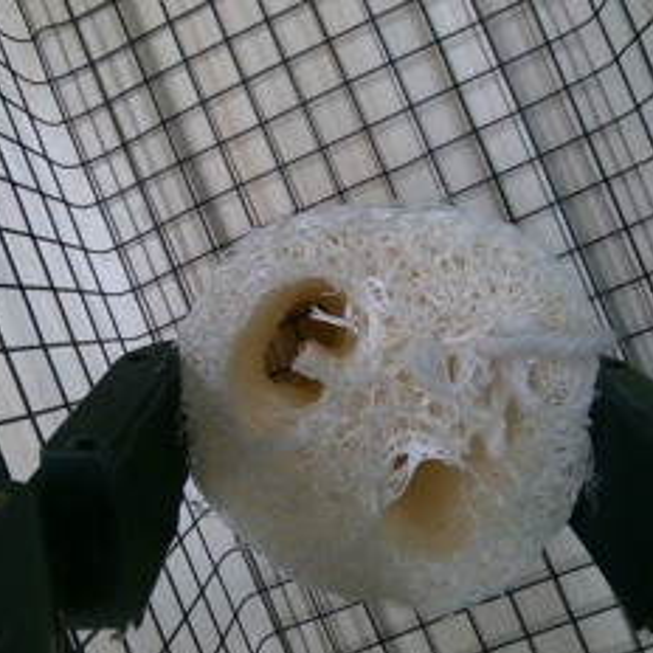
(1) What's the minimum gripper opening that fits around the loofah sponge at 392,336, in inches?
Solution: 2.3 in.
